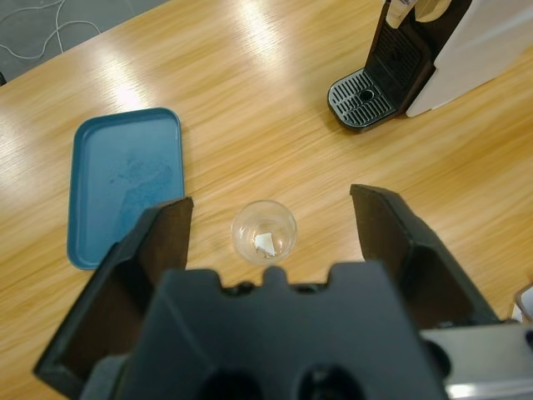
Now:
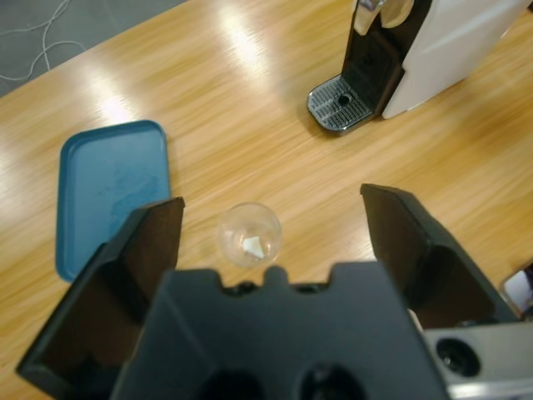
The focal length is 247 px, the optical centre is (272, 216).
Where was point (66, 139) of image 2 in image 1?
[80, 124]
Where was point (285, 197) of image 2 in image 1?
[299, 194]
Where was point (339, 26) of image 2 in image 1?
[362, 17]
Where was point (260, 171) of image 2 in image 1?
[275, 166]
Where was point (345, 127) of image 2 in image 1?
[366, 124]
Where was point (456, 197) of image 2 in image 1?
[478, 202]
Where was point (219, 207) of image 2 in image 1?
[232, 201]
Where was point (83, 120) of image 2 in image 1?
[97, 105]
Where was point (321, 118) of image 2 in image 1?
[341, 113]
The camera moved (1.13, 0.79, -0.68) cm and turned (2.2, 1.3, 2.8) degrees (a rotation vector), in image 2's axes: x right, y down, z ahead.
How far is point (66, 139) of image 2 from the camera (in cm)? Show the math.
Match in image 1: (80, 124)
Lens distortion: small
Corrected for the turn = (80, 124) rotated by (-2.2, -1.3, -2.8) degrees = (69, 143)
Disparity in y = 143 − 139 = 4 px, too small to triangulate
Depth by eye ≈ 41.0 cm
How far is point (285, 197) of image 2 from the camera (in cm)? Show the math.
Match in image 1: (299, 194)
Lens distortion: small
Corrected for the turn = (299, 194) rotated by (-2.2, -1.3, -2.8) degrees = (292, 202)
Disparity in x = 292 − 285 = 7 px, too small to triangulate
Depth by eye ≈ 36.4 cm
